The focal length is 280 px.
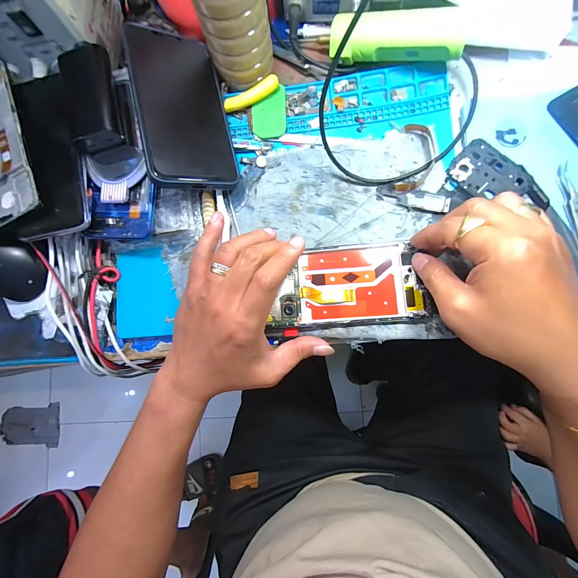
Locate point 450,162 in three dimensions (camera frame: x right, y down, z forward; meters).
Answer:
(0.154, -0.121, 0.266)

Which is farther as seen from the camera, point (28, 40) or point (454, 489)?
point (454, 489)

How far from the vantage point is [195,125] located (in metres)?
0.262

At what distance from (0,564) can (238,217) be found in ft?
2.087

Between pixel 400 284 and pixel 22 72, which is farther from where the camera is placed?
pixel 22 72

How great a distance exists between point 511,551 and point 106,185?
57.4 centimetres

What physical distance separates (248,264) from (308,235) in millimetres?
88

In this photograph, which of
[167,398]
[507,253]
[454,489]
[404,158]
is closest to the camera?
[507,253]

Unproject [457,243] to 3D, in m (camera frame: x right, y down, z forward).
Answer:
(0.120, -0.033, 0.199)

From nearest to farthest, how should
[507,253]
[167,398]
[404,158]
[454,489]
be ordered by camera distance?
[507,253] → [167,398] → [404,158] → [454,489]

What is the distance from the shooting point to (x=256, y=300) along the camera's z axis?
0.668 ft

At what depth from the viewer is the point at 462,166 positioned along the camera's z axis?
26.4cm

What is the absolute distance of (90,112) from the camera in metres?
0.262

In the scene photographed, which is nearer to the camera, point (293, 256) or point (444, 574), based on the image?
point (293, 256)

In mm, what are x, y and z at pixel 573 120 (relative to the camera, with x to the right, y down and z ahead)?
(261, -155, 256)

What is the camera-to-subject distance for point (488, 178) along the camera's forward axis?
0.842 ft

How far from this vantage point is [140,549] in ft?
0.801

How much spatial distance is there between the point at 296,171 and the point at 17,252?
0.295 meters

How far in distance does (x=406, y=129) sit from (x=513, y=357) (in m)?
0.222

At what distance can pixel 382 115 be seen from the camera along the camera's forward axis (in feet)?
0.920

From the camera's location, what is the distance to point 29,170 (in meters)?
0.254

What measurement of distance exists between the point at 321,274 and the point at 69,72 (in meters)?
0.304

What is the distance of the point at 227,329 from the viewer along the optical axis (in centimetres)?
21.2
